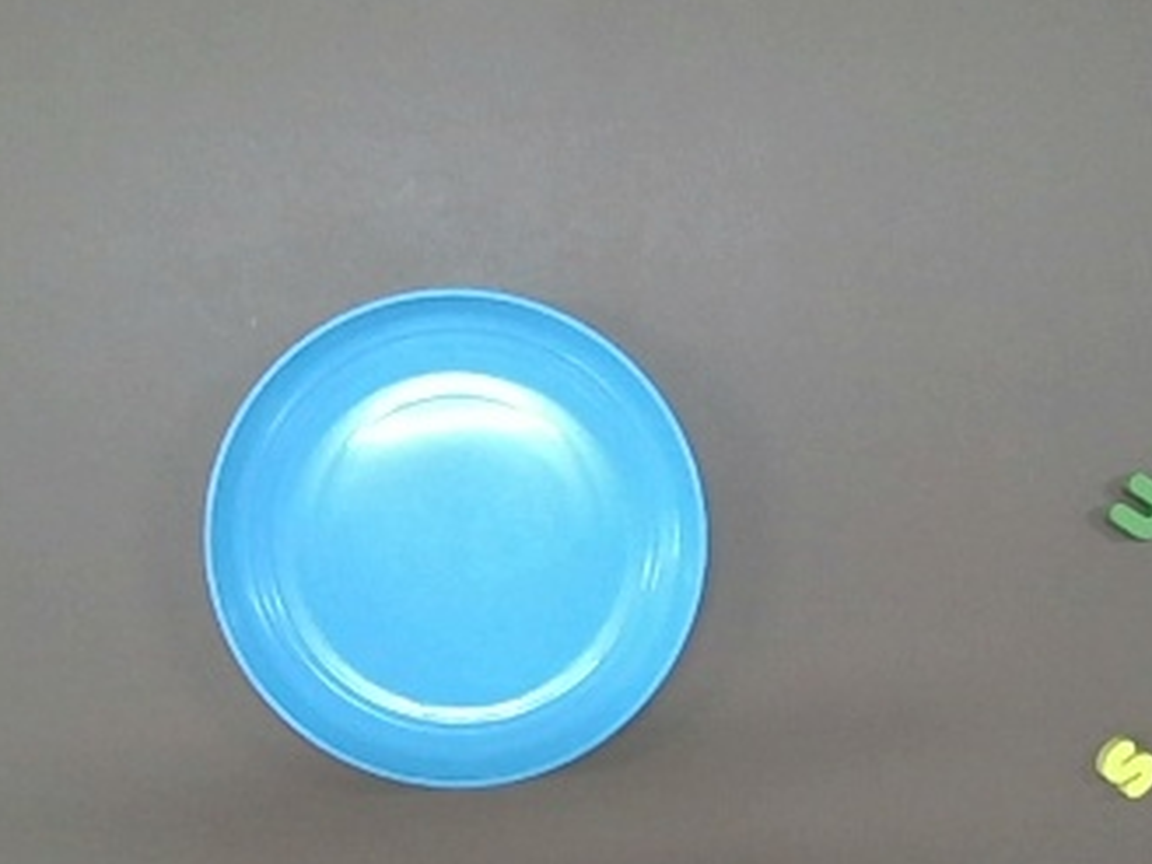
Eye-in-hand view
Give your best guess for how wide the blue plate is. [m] 0.197
